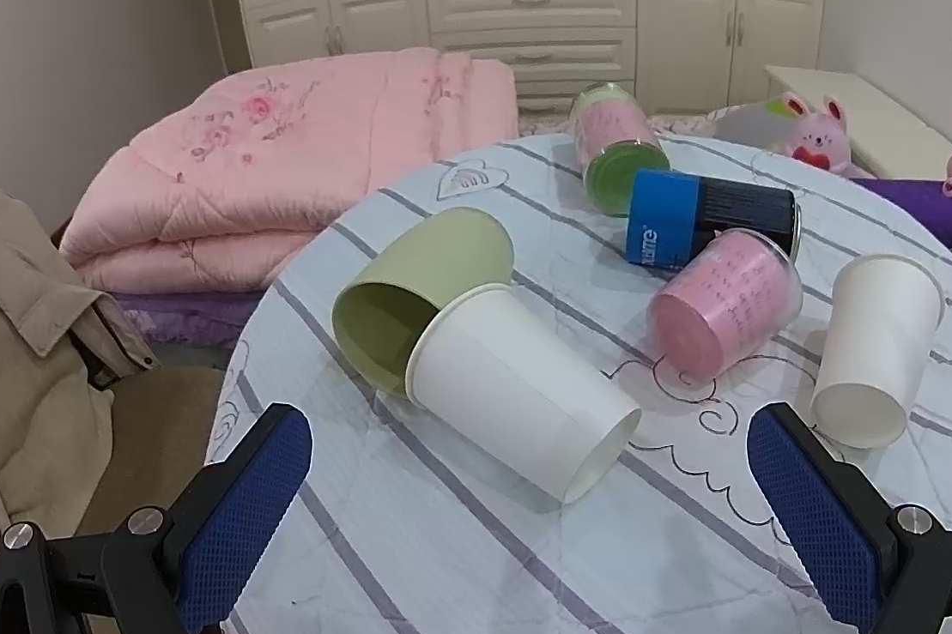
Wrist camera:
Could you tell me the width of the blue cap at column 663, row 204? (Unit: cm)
4.1
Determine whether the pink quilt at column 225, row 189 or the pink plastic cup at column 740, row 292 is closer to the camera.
pink plastic cup
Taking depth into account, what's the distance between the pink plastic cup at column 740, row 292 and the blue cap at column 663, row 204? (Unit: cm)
8.7
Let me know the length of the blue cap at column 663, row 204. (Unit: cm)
6.2
